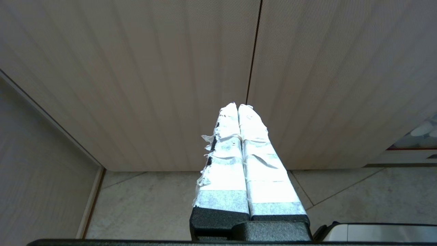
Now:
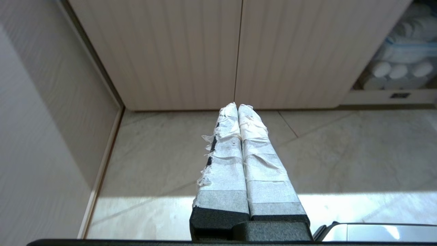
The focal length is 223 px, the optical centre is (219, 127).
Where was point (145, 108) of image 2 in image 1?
[129, 169]
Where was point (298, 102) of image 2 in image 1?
[316, 164]
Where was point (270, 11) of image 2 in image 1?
[290, 86]
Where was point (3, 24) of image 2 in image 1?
out of view
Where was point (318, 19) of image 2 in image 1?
[354, 92]
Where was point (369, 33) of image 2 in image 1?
[421, 105]
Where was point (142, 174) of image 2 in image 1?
out of view
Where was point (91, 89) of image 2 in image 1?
[57, 162]
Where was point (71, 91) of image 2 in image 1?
[23, 181]
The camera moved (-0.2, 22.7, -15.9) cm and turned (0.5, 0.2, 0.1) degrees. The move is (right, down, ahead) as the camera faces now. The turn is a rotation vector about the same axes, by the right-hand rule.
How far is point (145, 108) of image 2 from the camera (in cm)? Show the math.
Match in image 1: (129, 169)
Lens distortion: small
With the camera's turn undone = (129, 169) rotated by (-0.5, -0.2, -0.1) degrees = (128, 171)
Shift in y = 171 - 108 = 63 px
Pixels from centre = 171 - 127 = 44 px
Depth = (focal length * move down - pixels from centre * move ahead) / shift = (223 * 22.7 - 44 * (-15.9)) / 63 = (5062.1 - (-699.6)) / 63 = 5761.7 / 63 = 91.5 cm
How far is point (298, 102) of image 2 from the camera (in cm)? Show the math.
Match in image 1: (316, 164)
Lens distortion: small
With the camera's turn undone = (316, 164) rotated by (-0.5, -0.2, -0.1) degrees = (315, 166)
Shift in y = 166 - 102 = 64 px
Pixels from centre = 166 - 127 = 39 px
Depth = (focal length * move down - pixels from centre * move ahead) / shift = (223 * 22.7 - 39 * (-15.9)) / 64 = (5062.1 - (-620.1)) / 64 = 5682.2 / 64 = 88.8 cm
